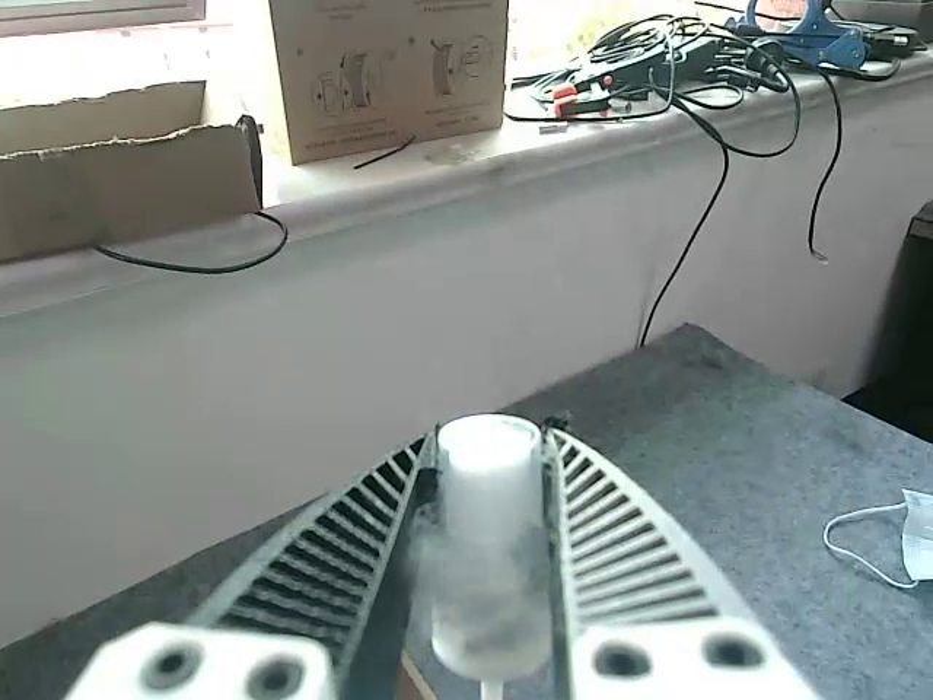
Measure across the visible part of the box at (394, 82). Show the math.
Physical size ≈ 19.6 cm
Edge pixels: (260, 82), (503, 82)
Apparent size = 503 - 260 = 243 px
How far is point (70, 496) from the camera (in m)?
0.431
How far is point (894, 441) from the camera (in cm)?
58.9
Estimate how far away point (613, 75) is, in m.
0.634
